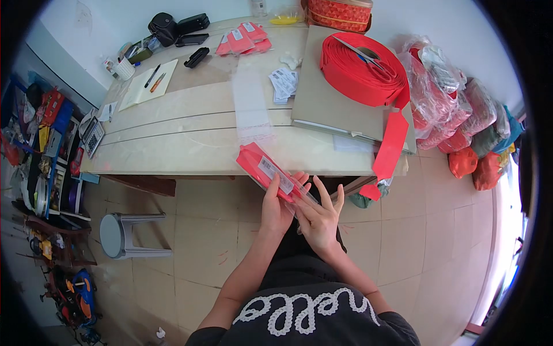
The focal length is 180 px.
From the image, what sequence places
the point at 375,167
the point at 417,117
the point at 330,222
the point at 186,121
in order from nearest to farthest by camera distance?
1. the point at 330,222
2. the point at 375,167
3. the point at 186,121
4. the point at 417,117

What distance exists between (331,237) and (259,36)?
68.6cm

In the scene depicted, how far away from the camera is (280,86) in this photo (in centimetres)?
44.3

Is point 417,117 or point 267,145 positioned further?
point 417,117

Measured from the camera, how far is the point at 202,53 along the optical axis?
522 mm

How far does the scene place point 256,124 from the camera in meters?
0.43

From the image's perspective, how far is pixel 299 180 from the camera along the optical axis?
35.2 centimetres

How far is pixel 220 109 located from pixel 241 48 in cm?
27.5

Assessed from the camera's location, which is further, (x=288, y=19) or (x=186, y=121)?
(x=288, y=19)

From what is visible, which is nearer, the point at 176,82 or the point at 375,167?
the point at 375,167

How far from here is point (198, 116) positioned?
465mm

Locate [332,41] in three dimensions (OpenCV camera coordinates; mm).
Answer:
(192, -359, 358)

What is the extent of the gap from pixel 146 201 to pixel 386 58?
1745 millimetres

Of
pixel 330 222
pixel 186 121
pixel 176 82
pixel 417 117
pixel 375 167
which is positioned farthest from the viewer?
pixel 417 117

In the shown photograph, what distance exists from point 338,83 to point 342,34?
0.19m

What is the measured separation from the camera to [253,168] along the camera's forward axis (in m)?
0.38

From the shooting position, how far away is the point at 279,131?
1.371 ft

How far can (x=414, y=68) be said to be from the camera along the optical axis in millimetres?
481

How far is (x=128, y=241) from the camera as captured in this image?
0.75 meters

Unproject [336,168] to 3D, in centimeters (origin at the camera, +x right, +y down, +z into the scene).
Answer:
(17.3, -1.0, 38.6)

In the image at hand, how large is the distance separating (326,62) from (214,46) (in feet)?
1.51

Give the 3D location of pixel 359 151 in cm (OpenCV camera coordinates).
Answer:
(24.1, -5.2, 38.9)

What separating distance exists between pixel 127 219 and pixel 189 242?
484 millimetres
